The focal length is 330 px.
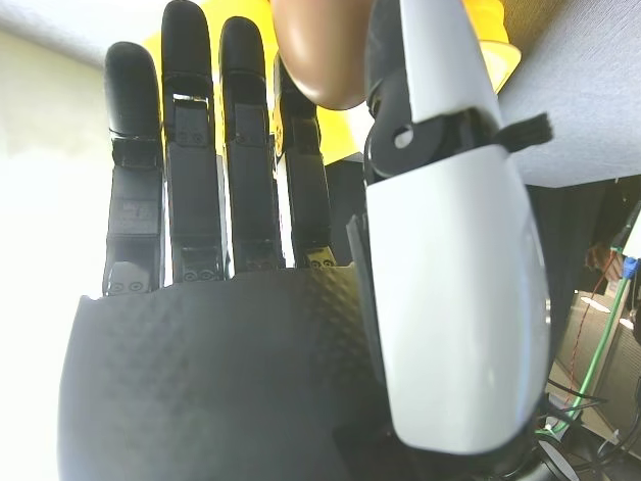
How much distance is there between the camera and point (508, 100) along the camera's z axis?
0.781ft

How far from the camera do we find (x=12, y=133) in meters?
0.269

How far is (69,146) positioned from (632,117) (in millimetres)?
477

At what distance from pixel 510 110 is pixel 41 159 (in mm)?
410

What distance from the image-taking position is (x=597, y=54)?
0.527 ft

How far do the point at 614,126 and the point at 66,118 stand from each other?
0.478 meters

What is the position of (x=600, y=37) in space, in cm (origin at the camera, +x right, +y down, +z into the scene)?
(13.3, -9.7, 14.7)

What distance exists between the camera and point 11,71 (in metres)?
0.265

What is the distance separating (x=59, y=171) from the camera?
0.983 ft

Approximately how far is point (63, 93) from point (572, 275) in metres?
1.086

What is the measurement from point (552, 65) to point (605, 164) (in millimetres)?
285

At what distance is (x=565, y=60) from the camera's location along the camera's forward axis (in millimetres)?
172

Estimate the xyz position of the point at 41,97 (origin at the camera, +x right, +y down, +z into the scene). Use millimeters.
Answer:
(-251, -129, 283)

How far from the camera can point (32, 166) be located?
0.282 meters

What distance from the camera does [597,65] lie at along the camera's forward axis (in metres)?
0.169

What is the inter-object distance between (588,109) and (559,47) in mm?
95

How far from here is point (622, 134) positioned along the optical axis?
0.856 feet

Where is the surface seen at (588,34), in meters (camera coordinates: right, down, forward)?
(0.127, -0.098, 0.147)
